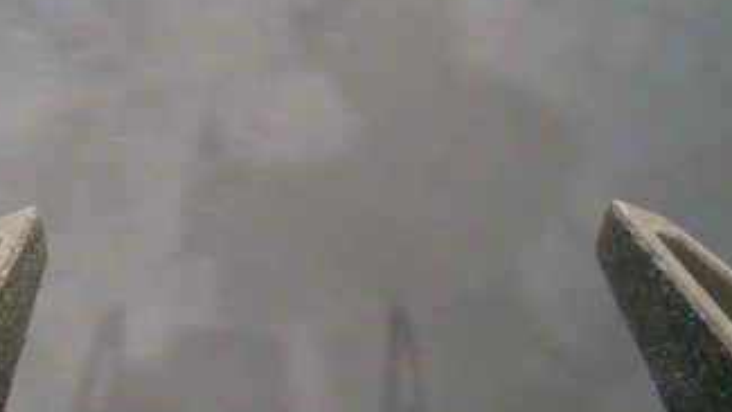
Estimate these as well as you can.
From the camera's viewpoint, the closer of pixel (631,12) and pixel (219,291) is pixel (219,291).
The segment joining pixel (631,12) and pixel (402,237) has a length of 5.1 in.
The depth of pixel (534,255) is 11.2 in.
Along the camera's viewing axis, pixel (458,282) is 10.9 in out.
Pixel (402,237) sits 10.8 in from the camera.
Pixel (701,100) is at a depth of 12.1 in.
